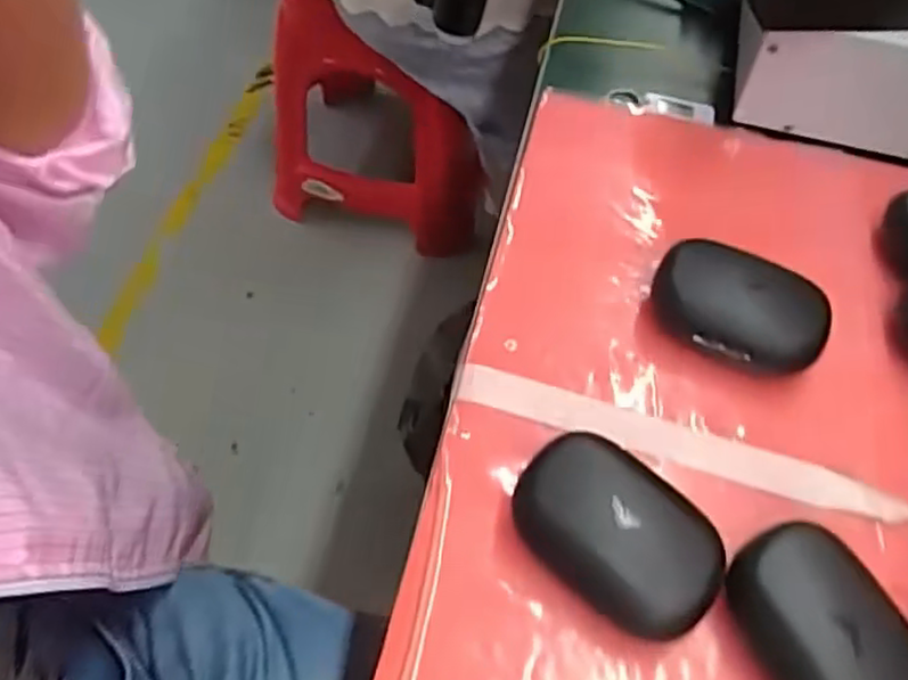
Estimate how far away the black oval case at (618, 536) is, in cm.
31.9
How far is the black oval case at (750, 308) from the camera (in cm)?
39.6
